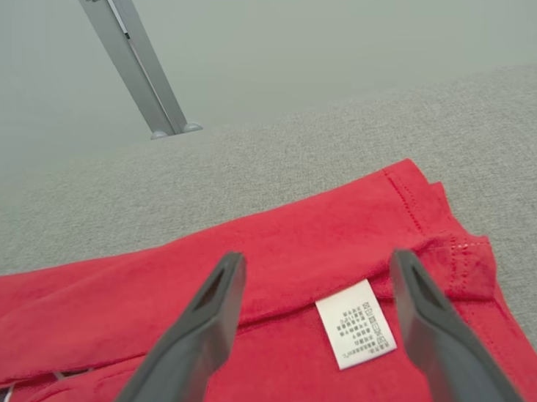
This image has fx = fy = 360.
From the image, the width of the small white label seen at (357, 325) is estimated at 26 mm.
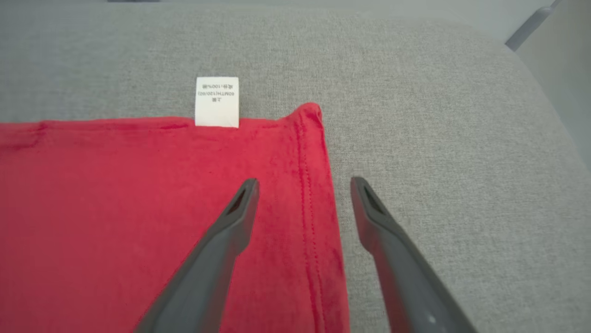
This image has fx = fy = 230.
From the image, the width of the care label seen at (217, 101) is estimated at 27 mm.
